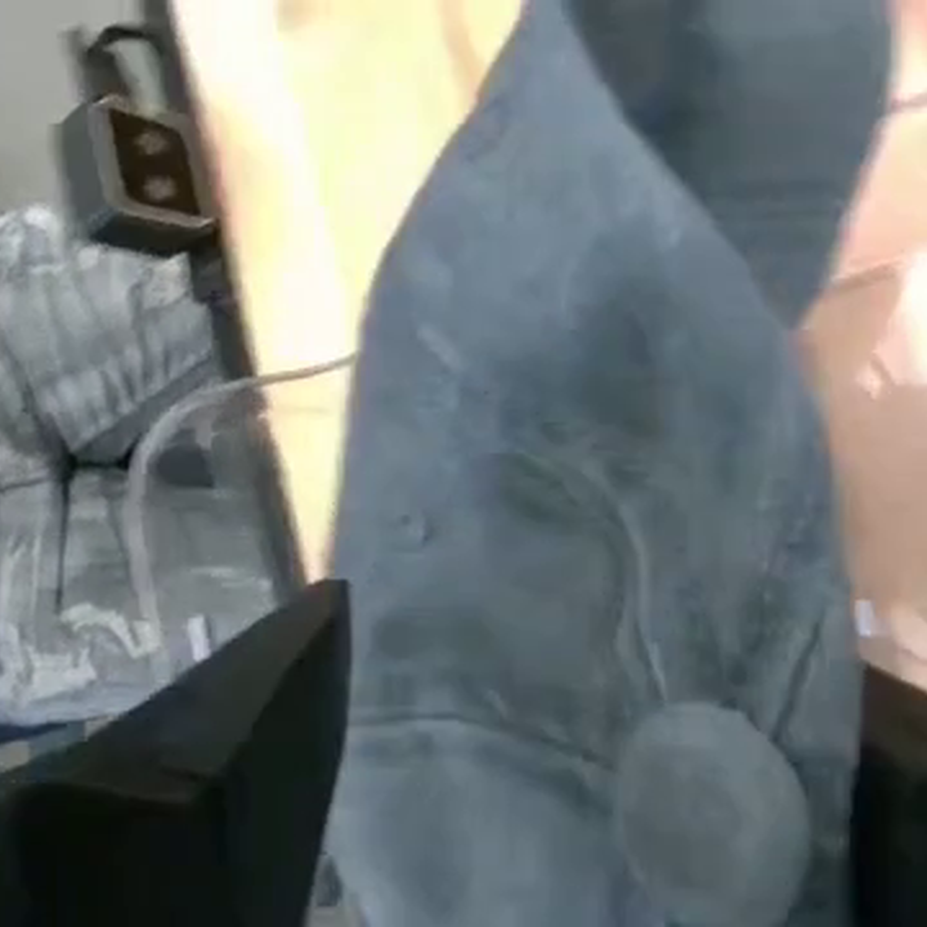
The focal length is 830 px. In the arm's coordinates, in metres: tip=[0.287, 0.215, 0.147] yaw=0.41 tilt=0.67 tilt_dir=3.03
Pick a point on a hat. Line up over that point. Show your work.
Hat: at (601, 516)
Spot straight below the gripper: (501, 609)
Gap right in the image: about 0.016 m
Gap up in the image: about 0.014 m
Image right, in the arm's axes = (cos(yaw), sin(yaw)) = (cos(0.41), sin(0.41)) = (0.917, 0.399)
Image up, in the arm's axes = (-sin(yaw), cos(yaw)) = (-0.399, 0.917)
Move = gap right * image right + gap up * image up = 0.016 * (0.917, 0.399) + 0.014 * (-0.399, 0.917) = (0.009, 0.019) m
Goal = tip + move = (0.287, 0.215) + (0.009, 0.019) = (0.296, 0.234) m
Length of the move = sqrt(0.009^2 + 0.019^2) = 0.021 m
Lined up before moving (within 0.02 m)? 0.021 >= 0.02, so no
